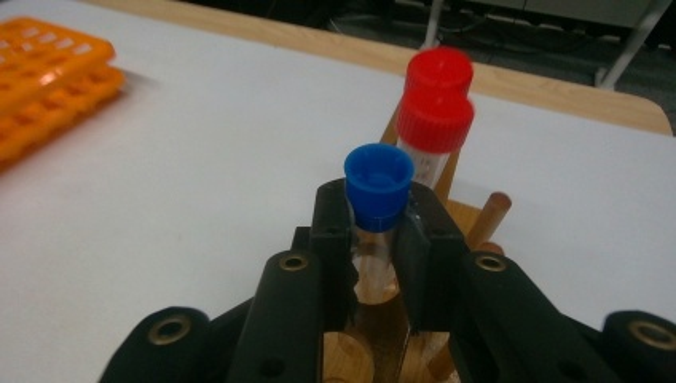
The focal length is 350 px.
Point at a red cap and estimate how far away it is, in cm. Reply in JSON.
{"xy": [436, 117], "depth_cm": 9.1}
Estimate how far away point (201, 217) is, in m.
0.232
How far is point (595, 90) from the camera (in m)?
0.367
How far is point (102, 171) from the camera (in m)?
0.260
